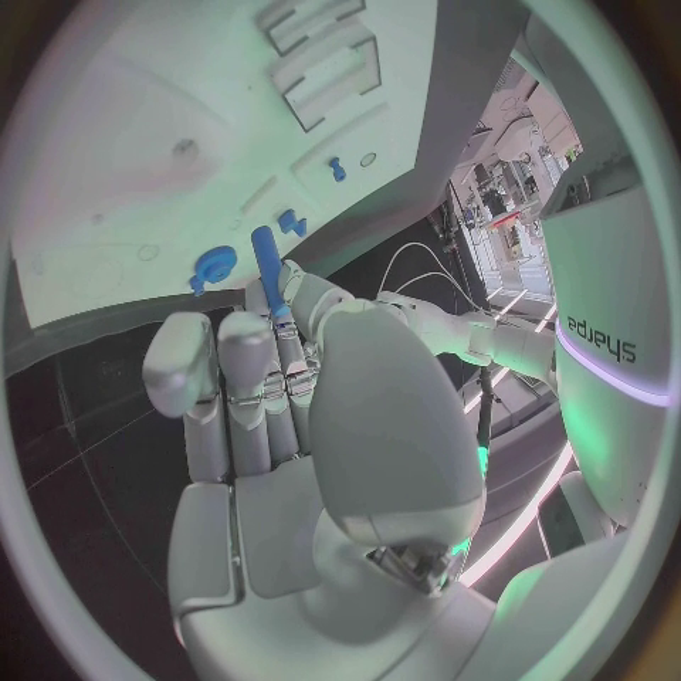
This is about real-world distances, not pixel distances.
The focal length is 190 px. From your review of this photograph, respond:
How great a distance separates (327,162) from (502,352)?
1.704 feet

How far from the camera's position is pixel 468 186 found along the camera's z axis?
206.8 cm

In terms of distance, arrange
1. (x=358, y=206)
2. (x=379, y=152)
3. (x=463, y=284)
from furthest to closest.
(x=463, y=284)
(x=358, y=206)
(x=379, y=152)

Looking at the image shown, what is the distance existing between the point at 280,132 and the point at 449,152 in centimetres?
31.4

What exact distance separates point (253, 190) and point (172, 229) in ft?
0.288

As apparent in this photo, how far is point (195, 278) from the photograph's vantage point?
0.226 metres

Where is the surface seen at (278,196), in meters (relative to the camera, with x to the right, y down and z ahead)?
(-0.063, -0.132, 0.192)

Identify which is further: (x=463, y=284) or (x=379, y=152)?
(x=463, y=284)

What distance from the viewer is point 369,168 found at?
216mm

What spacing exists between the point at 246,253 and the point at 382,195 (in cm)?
25.6

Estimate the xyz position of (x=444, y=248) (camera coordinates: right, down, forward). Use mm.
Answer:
(430, -278, 632)

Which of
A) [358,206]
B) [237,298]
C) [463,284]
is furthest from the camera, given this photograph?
[463,284]

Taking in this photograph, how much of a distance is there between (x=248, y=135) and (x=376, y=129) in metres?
0.132

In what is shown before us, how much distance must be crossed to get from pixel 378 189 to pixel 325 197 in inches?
4.27

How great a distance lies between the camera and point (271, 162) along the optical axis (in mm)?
144

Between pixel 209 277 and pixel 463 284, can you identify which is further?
pixel 463 284

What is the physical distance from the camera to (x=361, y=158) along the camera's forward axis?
19.0cm

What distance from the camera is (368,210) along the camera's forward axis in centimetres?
35.4

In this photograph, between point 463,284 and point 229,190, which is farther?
point 463,284

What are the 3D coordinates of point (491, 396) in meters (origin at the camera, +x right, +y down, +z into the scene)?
(0.553, 0.161, 0.522)

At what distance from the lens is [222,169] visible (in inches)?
4.73

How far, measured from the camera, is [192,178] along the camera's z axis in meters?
0.106

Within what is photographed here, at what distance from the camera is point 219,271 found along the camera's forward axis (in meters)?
0.229
